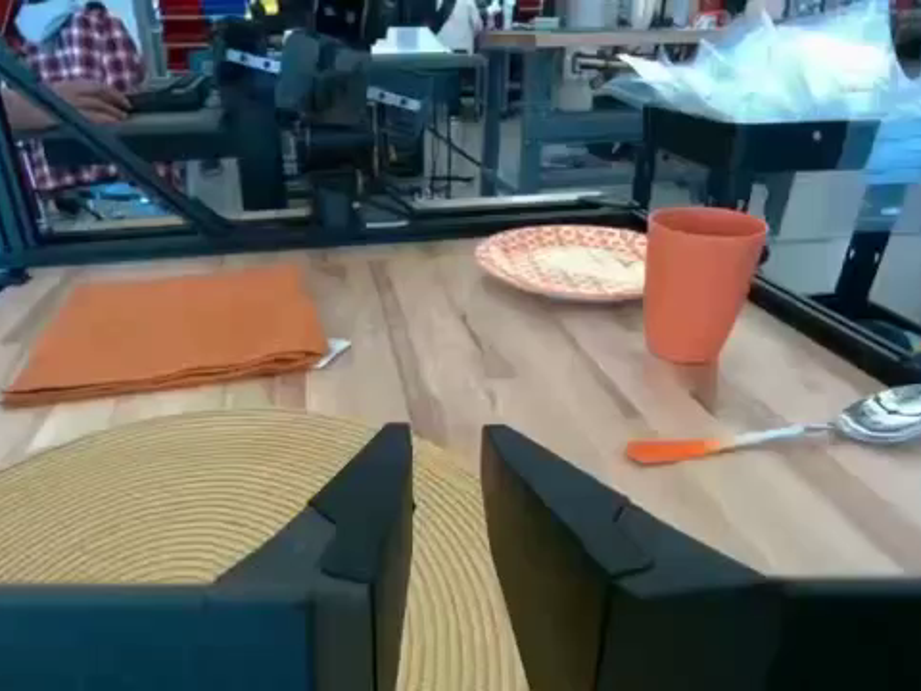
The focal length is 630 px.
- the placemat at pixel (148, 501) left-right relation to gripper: Left
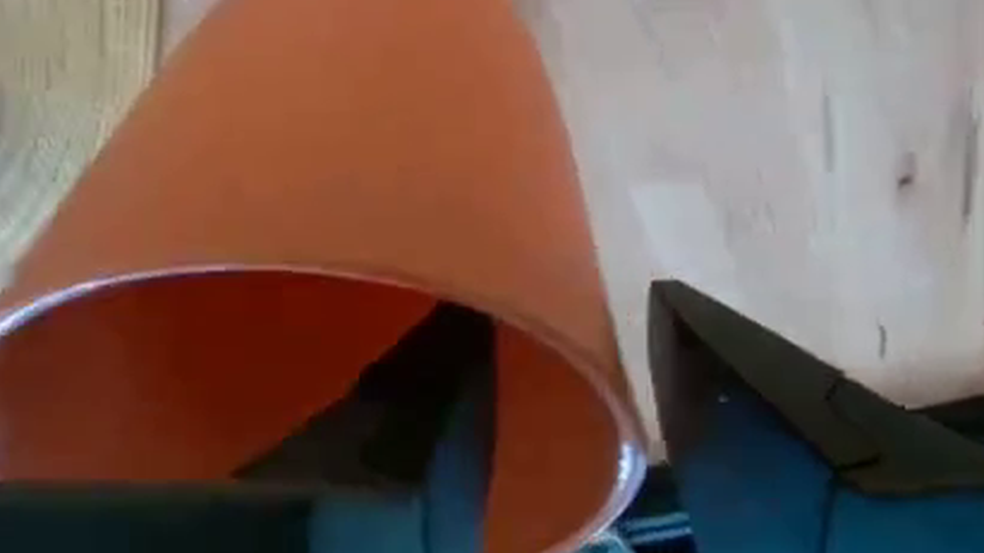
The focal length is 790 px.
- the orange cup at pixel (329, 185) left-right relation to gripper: Left
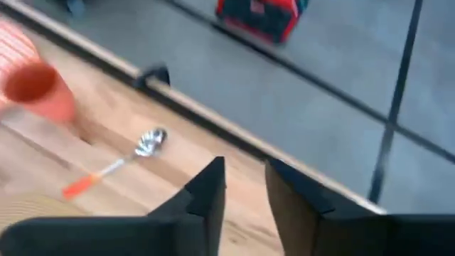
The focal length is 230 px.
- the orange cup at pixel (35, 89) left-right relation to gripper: Left
